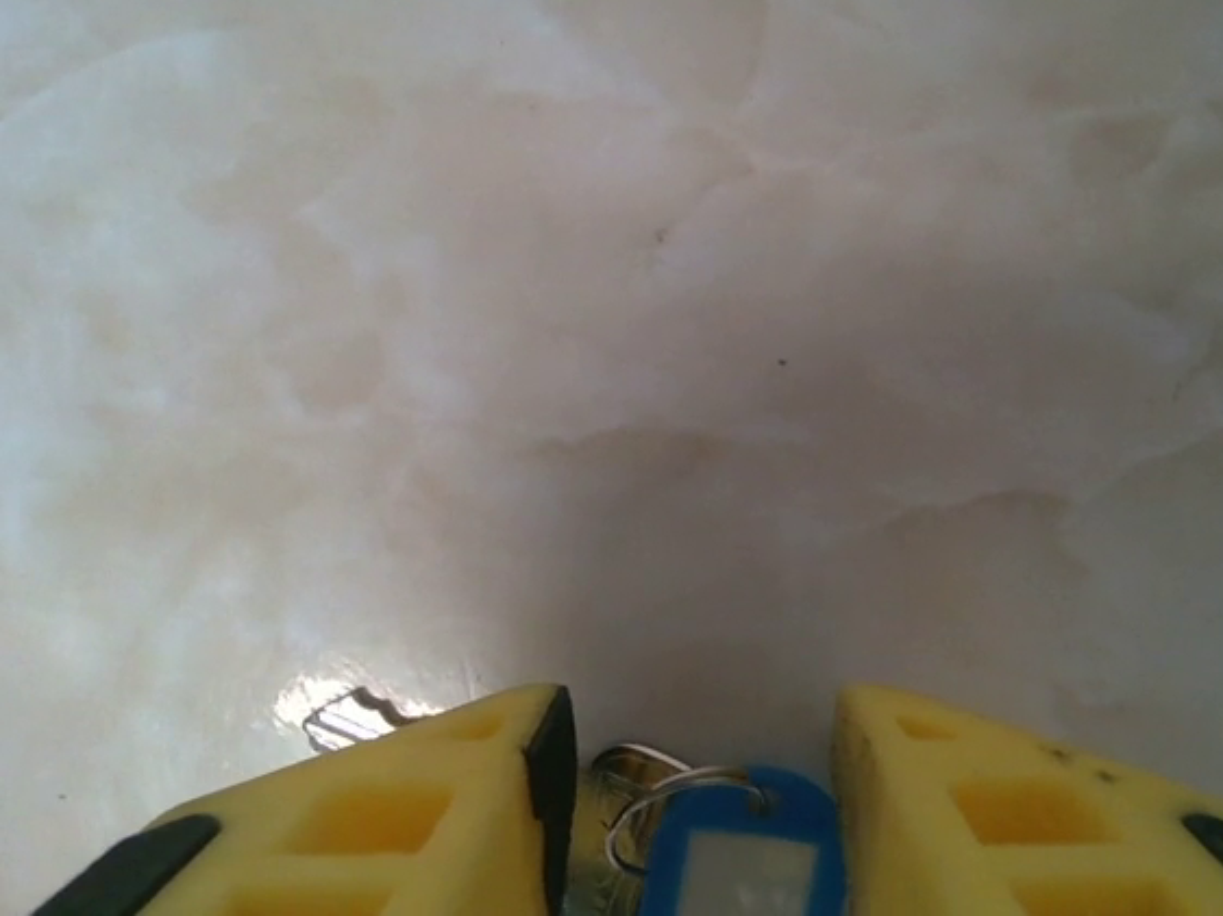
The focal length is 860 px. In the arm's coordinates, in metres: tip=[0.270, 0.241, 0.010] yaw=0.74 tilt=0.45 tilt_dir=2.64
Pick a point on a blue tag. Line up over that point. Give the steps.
Blue tag: at (754, 864)
Going straight down, the gripper lands at: (705, 717)
Gap right in the picture ~ 0.006 m
Gap up in the picture ~ -0.015 m
Picture right, in the arm's axes = (cos(yaw), sin(yaw)) = (cos(0.74), sin(0.74)) = (0.738, 0.674)
Picture up, in the arm's axes = (-sin(yaw), cos(yaw)) = (-0.674, 0.738)
Move = gap right * picture right + gap up * picture up = 0.006 * (0.738, 0.674) + (-0.015) * (-0.674, 0.738) = (0.015, -0.007) m
New position = tip + move = (0.270, 0.241) + (0.015, -0.007) = (0.285, 0.234) m
Distance to move = sqrt(0.015**2 + (-0.007)**2) = 0.017 m
Lined up already (within 0.02 m)? 0.017 < 0.02, so yes
